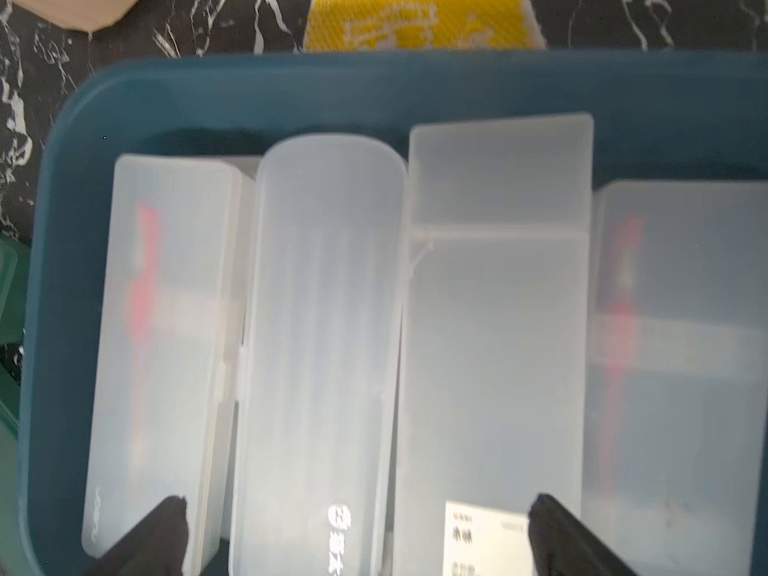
Fingertips to the blue tub located at 733,103, what's the distance?
=> 0.179 m.
